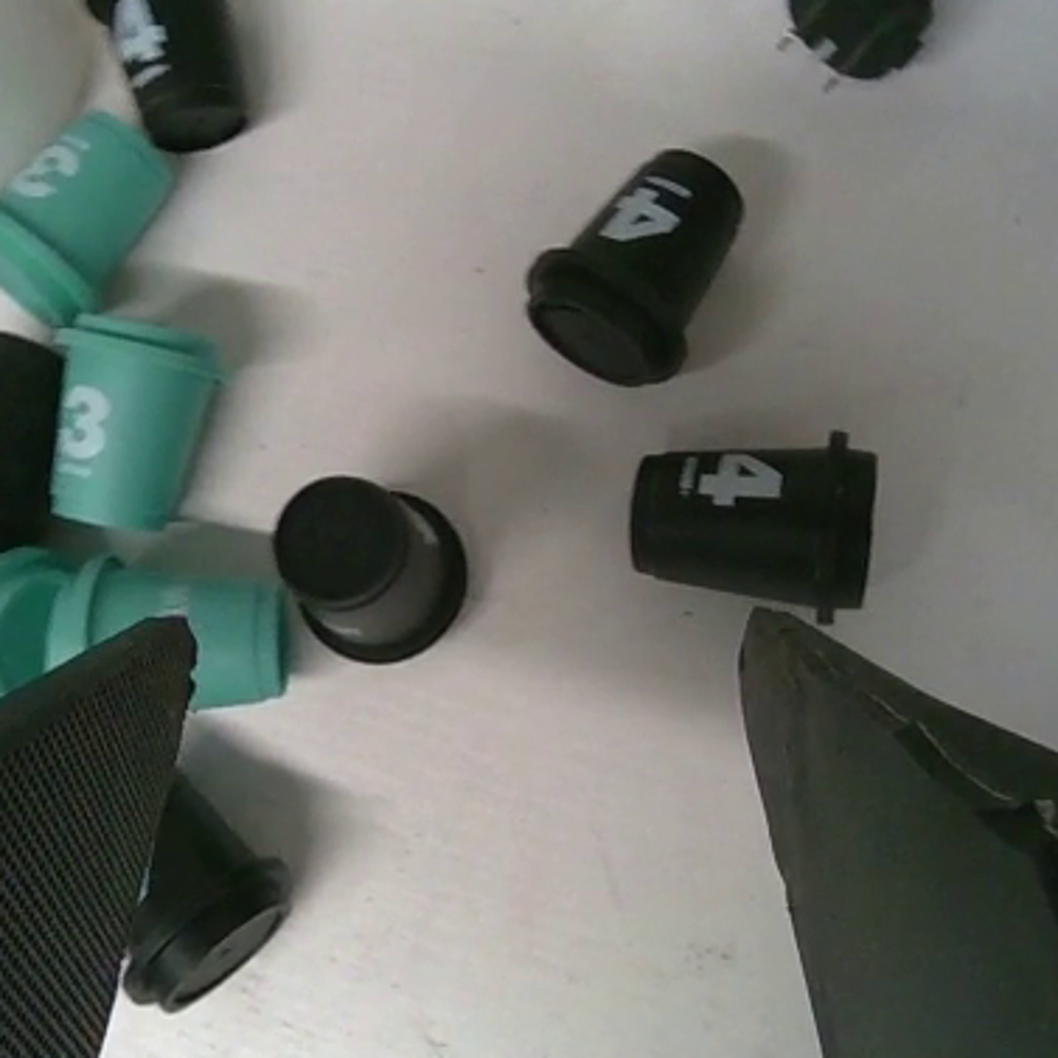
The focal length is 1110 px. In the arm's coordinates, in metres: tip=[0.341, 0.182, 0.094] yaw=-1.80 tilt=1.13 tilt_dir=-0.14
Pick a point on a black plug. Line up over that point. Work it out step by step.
Black plug: at (860, 1)
Where the gripper would land: (512, 697)
Gap right in the image ≈ 0.077 m
Gap up in the image ≈ 0.137 m
Image right, in the arm's axes = (cos(yaw), sin(yaw)) = (cos(-1.80), sin(-1.80)) = (-0.227, -0.974)
Image up, in the arm's axes = (-sin(yaw), cos(yaw)) = (0.974, -0.227)
Move = gap right × image right + gap up × image up = 0.077 × (-0.227, -0.974) + 0.137 × (0.974, -0.227) = (0.116, -0.106) m
Target = tip + move = (0.341, 0.182) + (0.116, -0.106) = (0.457, 0.076) m
Distance to move = √(0.116² + (-0.106)²) = 0.157 m
Lined up before the move (within 0.02 m)? 0.157 ≥ 0.02, so no
